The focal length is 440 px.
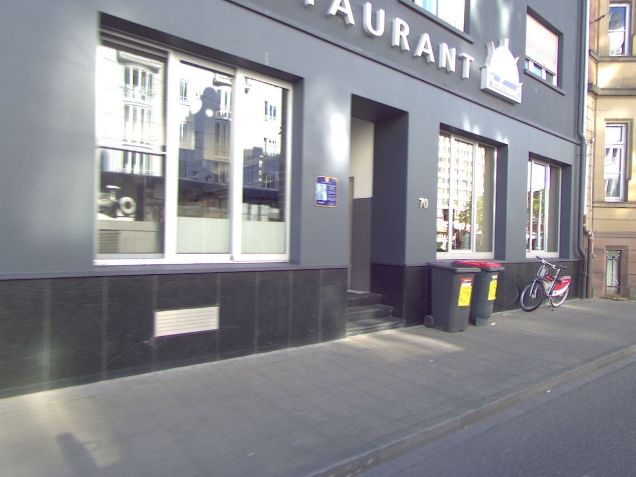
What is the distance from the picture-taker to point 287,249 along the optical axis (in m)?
5.90

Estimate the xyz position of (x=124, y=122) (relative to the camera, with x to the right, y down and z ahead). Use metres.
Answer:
(-2.63, -1.52, 6.14)

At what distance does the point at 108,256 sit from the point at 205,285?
3.26 ft

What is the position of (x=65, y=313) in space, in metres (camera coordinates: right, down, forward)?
(-2.24, 0.64, 4.01)

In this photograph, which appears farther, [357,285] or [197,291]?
[357,285]

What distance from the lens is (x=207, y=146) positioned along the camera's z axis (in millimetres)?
7291

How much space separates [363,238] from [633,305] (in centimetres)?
714

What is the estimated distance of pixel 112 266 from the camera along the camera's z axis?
4.45 m

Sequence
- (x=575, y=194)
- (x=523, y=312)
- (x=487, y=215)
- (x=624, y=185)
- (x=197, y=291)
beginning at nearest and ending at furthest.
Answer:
(x=197, y=291), (x=523, y=312), (x=487, y=215), (x=575, y=194), (x=624, y=185)

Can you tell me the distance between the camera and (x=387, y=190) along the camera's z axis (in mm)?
7369

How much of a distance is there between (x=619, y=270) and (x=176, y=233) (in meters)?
12.3

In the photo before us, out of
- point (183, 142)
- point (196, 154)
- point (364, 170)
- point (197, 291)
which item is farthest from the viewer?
point (364, 170)

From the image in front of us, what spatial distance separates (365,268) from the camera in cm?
787

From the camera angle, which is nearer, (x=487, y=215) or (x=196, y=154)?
(x=196, y=154)

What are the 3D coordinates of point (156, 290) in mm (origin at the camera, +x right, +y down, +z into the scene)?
(-1631, 505, 4523)

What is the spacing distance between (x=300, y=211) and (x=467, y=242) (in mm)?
4840

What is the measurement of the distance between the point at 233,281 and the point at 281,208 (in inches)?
55.1

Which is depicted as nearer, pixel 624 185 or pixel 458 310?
pixel 458 310

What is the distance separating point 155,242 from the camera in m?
5.00

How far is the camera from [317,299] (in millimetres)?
5790

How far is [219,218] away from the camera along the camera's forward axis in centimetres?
538

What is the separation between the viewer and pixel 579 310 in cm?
897

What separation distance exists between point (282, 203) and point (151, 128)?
186cm
